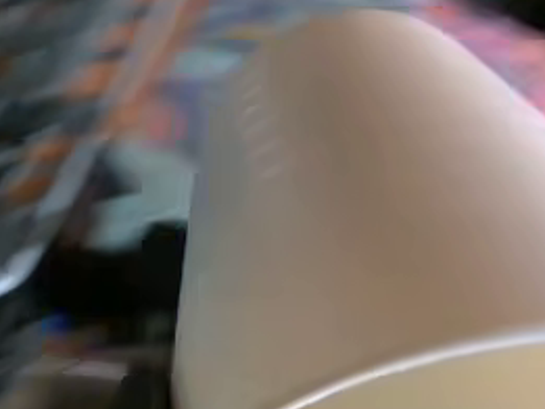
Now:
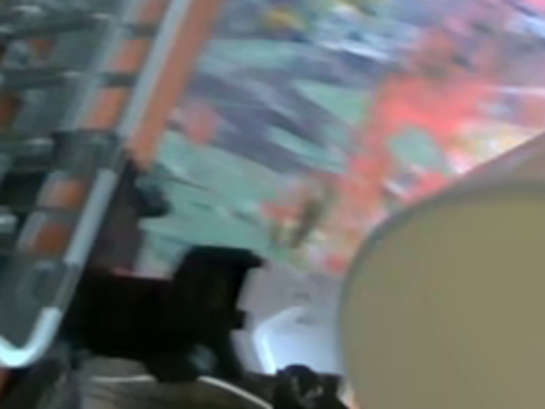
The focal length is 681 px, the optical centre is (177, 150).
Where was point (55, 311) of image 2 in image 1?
[34, 250]
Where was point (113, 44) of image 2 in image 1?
[105, 23]
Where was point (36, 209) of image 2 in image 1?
[18, 162]
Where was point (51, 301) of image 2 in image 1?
[31, 240]
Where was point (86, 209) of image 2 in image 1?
[68, 166]
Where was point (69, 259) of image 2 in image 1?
[48, 209]
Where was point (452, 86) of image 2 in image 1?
hidden
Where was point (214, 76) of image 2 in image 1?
[186, 78]
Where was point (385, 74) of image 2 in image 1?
hidden
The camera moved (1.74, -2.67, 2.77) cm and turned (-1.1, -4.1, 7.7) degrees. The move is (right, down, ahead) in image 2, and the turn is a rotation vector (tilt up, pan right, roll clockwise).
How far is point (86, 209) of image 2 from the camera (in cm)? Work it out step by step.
In image 1: (68, 166)
Lens distortion: small
Corrected for the turn = (68, 166) rotated by (1.1, 4.1, -7.7) degrees = (120, 164)
Shift in y = 164 - 209 = -45 px
Pixels from centre = 164 - 150 = 14 px
Depth = (focal length * move down - pixels from centre * move ahead) / shift = (681 * (-2.67) - 14 * 2.77) / (-45) = (-1818.27 - 38.78) / (-45) = -1857.05 / (-45) = 41.3 cm
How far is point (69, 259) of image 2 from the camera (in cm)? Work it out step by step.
In image 1: (48, 209)
Lens distortion: small
Corrected for the turn = (48, 209) rotated by (1.1, 4.1, -7.7) degrees = (106, 209)
Shift in y = 209 - 259 = -50 px
Pixels from centre = 209 - 150 = 59 px
Depth = (focal length * move down - pixels from centre * move ahead) / shift = (681 * (-2.67) - 59 * 2.77) / (-50) = (-1818.27 - 163.43) / (-50) = -1981.7 / (-50) = 39.6 cm
